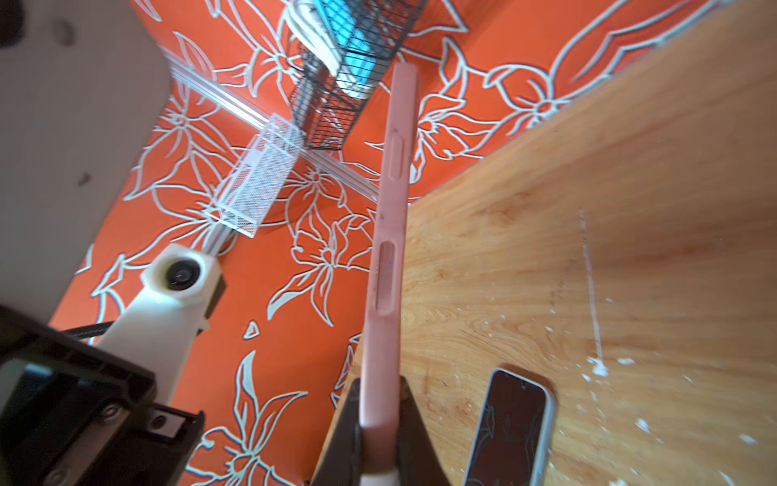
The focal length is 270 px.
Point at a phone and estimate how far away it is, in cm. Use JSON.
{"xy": [508, 456], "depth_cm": 26.5}
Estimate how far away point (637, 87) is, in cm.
33.2
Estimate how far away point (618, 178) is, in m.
0.303
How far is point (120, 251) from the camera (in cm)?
59.5
